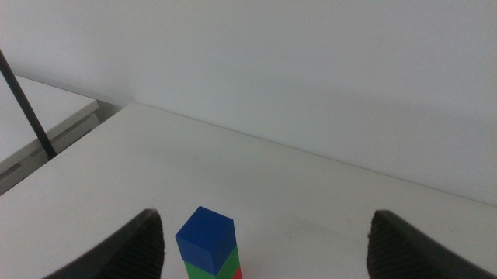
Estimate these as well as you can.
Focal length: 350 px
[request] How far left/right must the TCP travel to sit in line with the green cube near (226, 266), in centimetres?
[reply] The sideways correction needed to align the end effector with the green cube near (226, 266) is 3.4 cm to the left.
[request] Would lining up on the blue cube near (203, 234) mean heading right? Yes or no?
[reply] No
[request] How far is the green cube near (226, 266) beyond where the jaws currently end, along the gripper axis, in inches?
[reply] Projected onto the approach axis, the distance from the fingertips to the green cube near (226, 266) comes to 9.4 in.
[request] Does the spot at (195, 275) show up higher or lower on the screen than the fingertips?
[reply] In the photo, the spot at (195, 275) appears lower than the fingertips.
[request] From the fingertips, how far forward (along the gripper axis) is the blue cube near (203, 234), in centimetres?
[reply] The along-axis distance from the fingertips to the blue cube near (203, 234) works out to 22.8 cm.
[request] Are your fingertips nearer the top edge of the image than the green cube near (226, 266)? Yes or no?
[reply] Yes.
